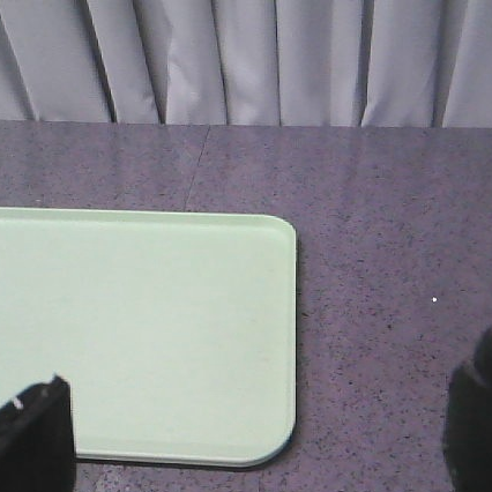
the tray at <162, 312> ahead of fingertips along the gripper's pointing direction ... 30.5 centimeters.
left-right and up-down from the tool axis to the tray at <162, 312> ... 6.8 centimeters left, 12.1 centimeters down.
